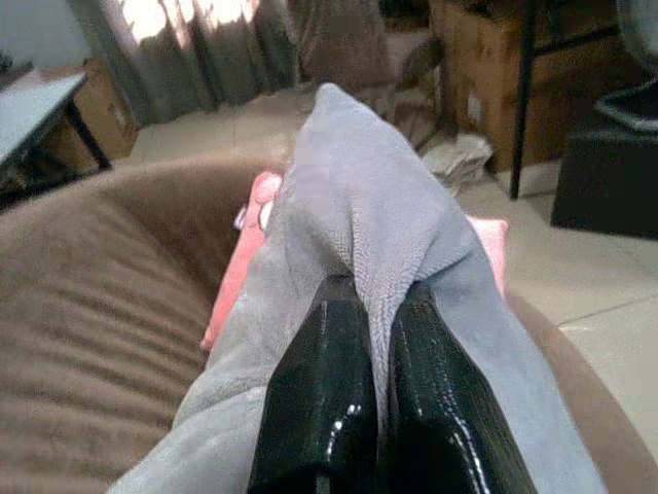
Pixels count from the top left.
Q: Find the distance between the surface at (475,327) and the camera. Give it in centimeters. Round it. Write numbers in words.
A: eleven centimetres
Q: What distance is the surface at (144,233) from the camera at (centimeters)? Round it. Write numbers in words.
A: fifty-eight centimetres
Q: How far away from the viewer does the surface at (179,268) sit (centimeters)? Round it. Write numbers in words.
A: sixty-one centimetres
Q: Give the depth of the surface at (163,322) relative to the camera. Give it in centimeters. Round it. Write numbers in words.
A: fifty-five centimetres
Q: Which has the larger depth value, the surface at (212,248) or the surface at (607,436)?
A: the surface at (212,248)
